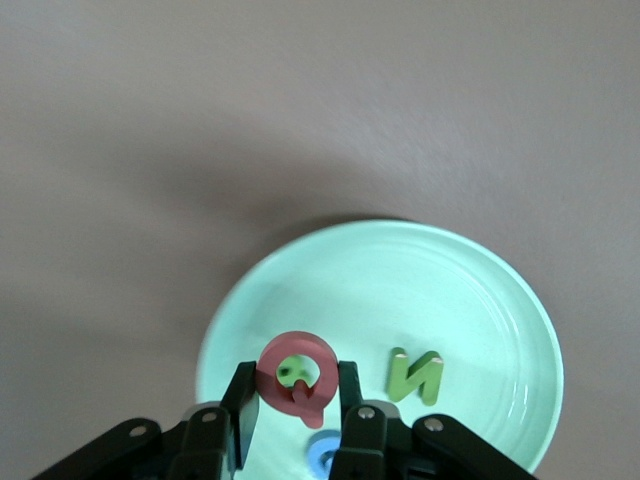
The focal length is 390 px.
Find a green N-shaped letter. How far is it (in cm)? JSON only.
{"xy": [423, 375], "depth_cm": 22.0}
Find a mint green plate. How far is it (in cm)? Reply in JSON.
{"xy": [372, 285], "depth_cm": 21.8}
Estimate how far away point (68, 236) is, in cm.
21.6
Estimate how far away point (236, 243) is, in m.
0.216
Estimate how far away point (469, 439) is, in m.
0.102
